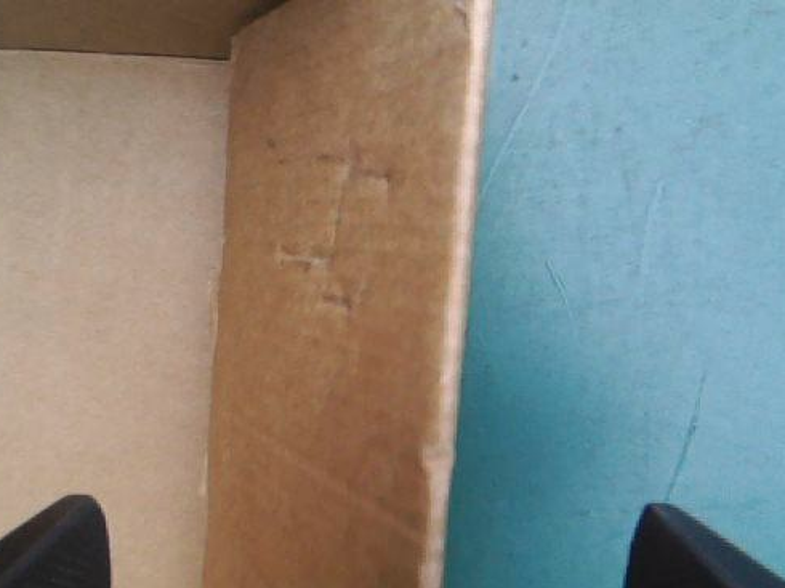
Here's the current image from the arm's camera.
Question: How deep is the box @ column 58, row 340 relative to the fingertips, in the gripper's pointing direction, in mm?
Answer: 115 millimetres

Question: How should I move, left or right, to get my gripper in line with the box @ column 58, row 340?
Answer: left

